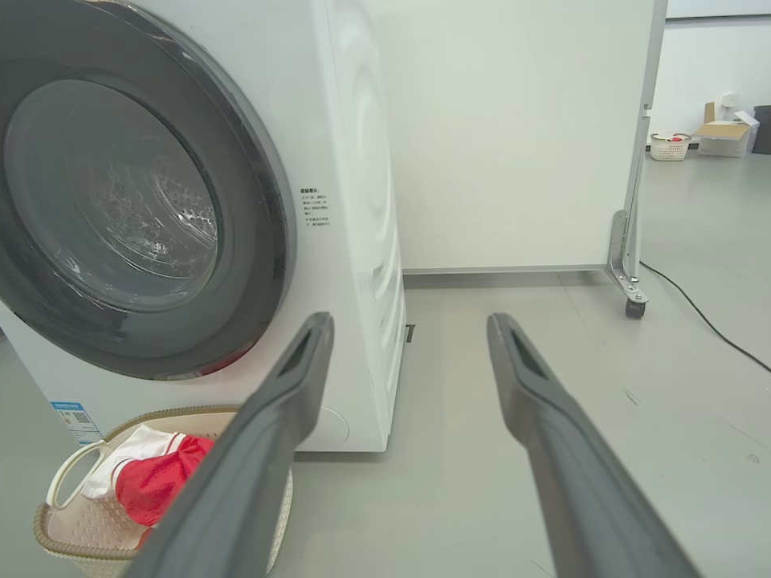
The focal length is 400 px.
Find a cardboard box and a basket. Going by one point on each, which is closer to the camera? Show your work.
Cardboard box: at (725, 135), depth ≈ 245.7 cm
Basket: at (86, 532), depth ≈ 51.0 cm
Depths: 51.0 < 245.7
Answer: basket
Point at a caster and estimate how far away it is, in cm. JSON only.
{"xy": [632, 307], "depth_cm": 97.0}
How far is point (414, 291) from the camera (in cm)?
123.0
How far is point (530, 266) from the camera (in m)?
1.15
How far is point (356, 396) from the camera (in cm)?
59.3
